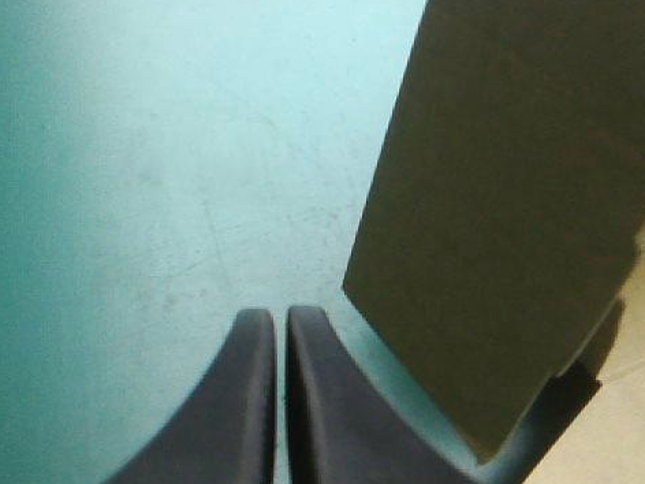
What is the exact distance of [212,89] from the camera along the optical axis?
18.12 inches

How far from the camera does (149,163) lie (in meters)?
0.42

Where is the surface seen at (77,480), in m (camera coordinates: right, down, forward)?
(-0.113, 0.109, 0.317)

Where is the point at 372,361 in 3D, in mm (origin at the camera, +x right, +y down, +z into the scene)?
(27, 64, 378)

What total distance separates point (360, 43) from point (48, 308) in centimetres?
30.1

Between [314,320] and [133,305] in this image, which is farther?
[133,305]

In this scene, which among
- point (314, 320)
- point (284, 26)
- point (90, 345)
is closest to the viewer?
point (314, 320)

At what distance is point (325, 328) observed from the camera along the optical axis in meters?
0.11

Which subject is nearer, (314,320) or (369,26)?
(314,320)

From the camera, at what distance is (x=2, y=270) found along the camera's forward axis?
362mm

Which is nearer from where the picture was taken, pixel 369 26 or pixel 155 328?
pixel 155 328

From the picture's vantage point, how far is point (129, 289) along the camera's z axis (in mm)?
371

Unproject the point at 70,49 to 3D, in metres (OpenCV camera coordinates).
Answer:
(-0.177, -0.134, 0.455)

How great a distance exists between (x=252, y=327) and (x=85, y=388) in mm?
262

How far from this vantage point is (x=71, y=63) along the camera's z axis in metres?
0.45

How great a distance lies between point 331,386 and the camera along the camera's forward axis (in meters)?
0.09

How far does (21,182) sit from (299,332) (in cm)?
34.1

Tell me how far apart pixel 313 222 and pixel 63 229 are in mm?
148

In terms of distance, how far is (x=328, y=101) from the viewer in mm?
475

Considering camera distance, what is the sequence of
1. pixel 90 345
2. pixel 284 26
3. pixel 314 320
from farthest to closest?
pixel 284 26 → pixel 90 345 → pixel 314 320

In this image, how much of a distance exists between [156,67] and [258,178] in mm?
117

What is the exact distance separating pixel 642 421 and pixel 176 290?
260 millimetres

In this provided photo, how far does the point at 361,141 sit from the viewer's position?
0.46 meters
